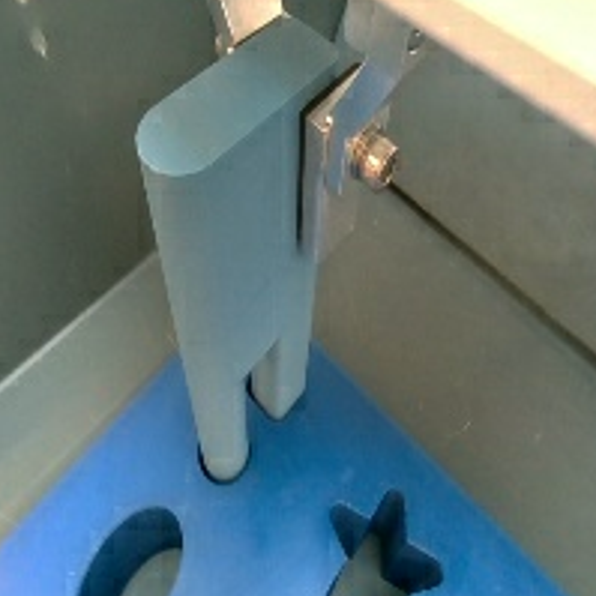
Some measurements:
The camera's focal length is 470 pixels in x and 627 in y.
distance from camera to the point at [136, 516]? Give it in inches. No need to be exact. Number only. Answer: 7
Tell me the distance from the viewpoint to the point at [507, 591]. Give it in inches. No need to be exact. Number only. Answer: 7
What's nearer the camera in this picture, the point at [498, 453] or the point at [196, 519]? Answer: point at [196, 519]
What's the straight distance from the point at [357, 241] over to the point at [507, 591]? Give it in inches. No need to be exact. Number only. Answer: 7
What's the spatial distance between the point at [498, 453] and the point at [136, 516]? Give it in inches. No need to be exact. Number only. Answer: 7
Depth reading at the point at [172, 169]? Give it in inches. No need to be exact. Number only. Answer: 4
